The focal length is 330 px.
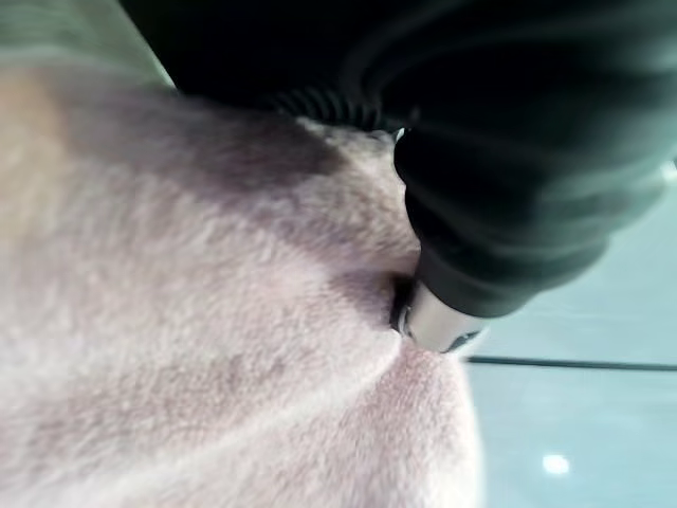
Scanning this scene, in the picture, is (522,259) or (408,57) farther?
(522,259)

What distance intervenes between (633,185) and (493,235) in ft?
0.091

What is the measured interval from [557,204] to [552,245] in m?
0.017

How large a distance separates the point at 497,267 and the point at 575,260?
0.028 metres

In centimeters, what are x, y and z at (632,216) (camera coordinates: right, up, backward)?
(6.5, 1.3, -7.4)

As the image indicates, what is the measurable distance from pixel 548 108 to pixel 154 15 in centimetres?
9.5

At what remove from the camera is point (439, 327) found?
0.295 ft

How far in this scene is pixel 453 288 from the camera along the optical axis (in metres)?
0.086

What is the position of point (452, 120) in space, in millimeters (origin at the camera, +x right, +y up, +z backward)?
(17, 24, -52)

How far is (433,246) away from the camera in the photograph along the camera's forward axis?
0.082 meters

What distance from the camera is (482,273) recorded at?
78 mm

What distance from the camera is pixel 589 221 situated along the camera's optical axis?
6.1cm

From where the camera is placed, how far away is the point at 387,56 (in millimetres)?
49

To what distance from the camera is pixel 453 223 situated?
0.218ft

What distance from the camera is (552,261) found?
0.258ft

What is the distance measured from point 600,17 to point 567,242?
0.044 m

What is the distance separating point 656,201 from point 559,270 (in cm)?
2.5

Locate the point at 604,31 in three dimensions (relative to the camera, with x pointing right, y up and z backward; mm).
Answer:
(27, 25, -34)

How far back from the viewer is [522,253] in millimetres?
67

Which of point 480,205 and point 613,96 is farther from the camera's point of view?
point 480,205

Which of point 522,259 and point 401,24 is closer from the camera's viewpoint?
point 401,24
